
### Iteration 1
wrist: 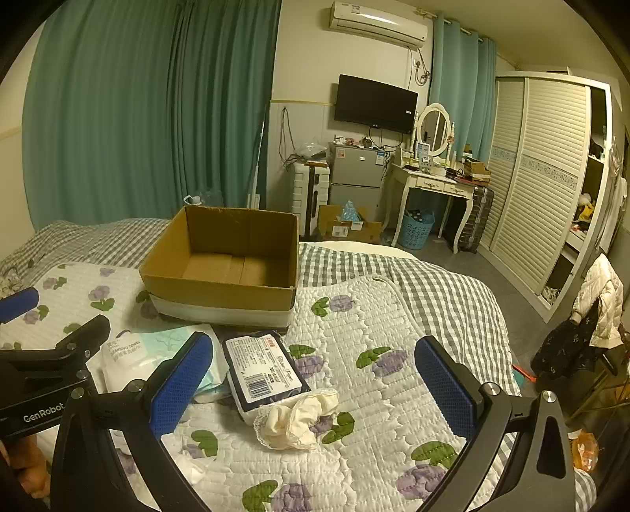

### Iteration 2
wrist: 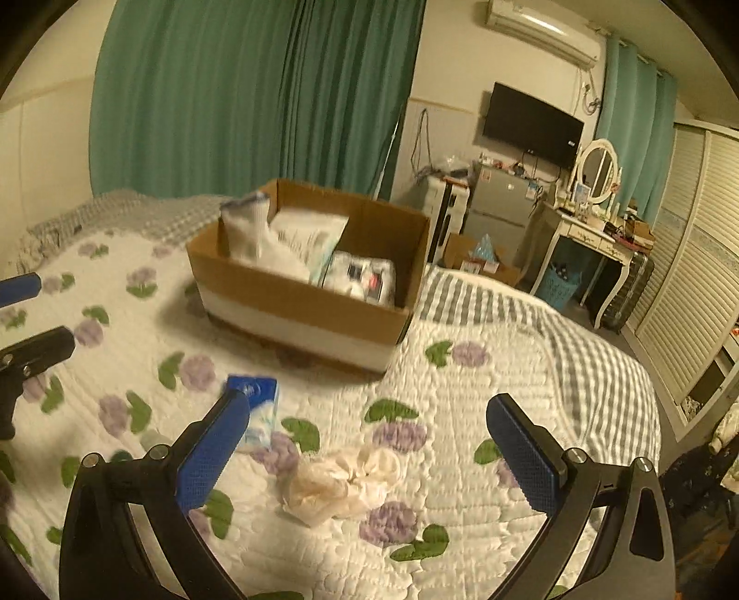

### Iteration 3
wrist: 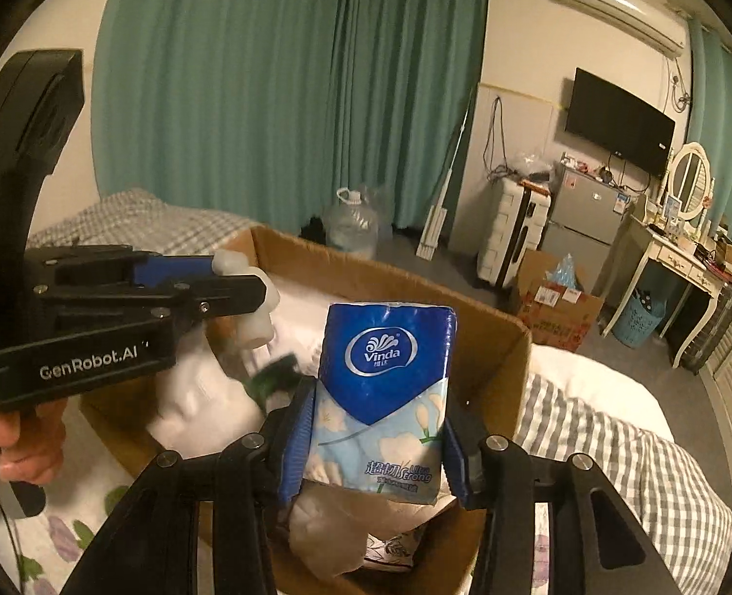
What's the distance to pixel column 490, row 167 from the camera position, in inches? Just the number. 62.6
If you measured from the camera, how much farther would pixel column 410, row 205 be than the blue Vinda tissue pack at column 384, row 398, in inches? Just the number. 73.9
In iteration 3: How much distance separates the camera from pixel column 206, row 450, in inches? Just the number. 4.9
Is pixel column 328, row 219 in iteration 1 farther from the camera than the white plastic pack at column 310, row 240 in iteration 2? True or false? True
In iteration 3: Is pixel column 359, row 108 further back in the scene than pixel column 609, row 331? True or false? True
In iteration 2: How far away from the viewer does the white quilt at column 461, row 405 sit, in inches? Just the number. 10.0
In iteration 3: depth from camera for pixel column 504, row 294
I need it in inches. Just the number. 62.8
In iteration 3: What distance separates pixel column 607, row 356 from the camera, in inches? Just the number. 47.8
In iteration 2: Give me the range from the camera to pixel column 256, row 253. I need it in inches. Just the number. 10.4
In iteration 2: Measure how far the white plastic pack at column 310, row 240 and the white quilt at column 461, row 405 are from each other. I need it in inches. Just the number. 9.7
